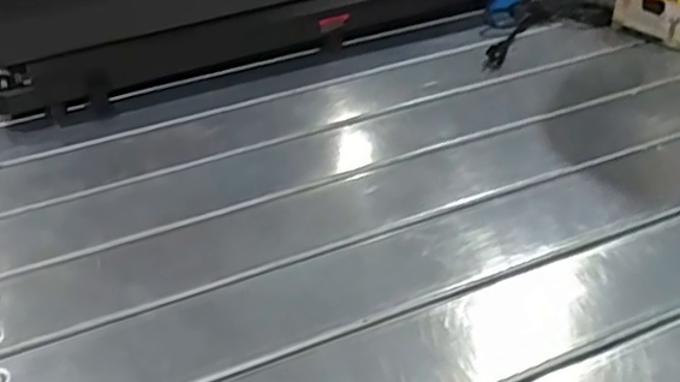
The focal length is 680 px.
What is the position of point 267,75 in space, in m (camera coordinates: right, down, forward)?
(-0.111, -0.176, 1.026)

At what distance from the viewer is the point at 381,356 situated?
2.059 ft

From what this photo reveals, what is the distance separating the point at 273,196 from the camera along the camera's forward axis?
797mm

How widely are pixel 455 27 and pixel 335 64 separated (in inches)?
9.49

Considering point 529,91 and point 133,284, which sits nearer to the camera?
point 133,284

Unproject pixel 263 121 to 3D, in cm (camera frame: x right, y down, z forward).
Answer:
(-10.5, -9.4, 92.2)

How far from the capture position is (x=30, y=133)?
88.1cm

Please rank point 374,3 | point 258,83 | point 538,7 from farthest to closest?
1. point 538,7
2. point 374,3
3. point 258,83

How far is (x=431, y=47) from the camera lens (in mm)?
1147

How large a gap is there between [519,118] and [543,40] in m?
0.259

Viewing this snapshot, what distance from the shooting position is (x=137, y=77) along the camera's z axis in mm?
944

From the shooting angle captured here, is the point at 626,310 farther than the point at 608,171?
No

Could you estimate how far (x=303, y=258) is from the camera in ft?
2.359

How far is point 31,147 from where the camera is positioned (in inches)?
33.53

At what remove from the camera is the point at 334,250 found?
2.405ft

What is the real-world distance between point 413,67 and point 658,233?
0.427 meters

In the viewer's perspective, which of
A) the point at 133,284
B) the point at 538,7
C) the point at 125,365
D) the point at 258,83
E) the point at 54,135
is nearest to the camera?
the point at 125,365

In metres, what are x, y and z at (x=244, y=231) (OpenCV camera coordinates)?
(-0.106, 0.044, 0.745)

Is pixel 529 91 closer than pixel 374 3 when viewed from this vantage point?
Yes

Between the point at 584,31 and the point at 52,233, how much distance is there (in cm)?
90.1

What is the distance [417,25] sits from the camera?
1167 millimetres

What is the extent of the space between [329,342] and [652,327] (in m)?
0.288

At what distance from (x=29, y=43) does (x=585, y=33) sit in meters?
0.905
